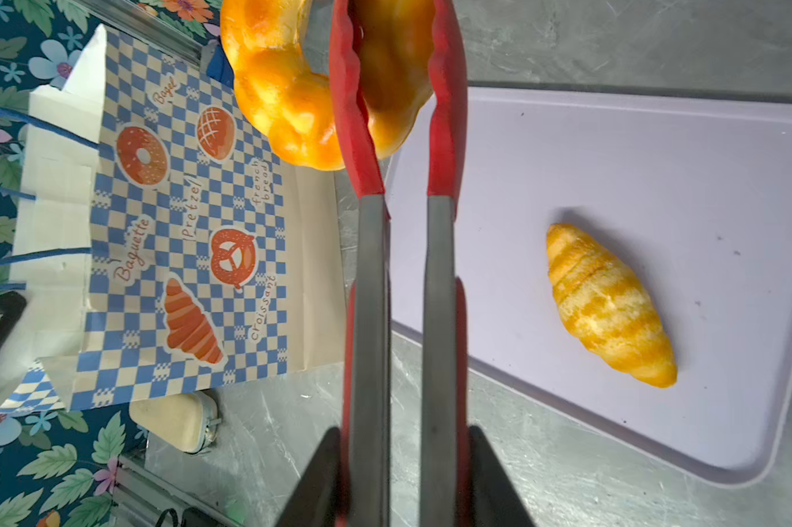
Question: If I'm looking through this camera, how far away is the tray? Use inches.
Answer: 12 inches

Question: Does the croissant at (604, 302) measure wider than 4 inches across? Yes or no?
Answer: no

